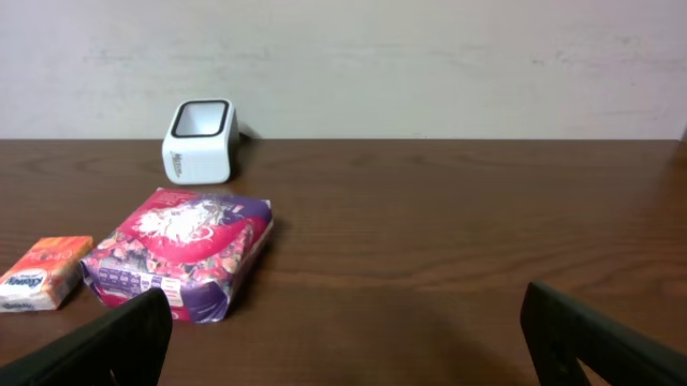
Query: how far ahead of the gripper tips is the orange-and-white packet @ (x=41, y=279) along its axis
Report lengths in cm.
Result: 16 centimetres along the approach axis.
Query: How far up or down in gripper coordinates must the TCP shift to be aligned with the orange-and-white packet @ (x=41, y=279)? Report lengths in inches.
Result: You'd move 5 inches down.
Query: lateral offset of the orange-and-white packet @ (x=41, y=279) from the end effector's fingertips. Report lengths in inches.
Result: Probably 10 inches left.
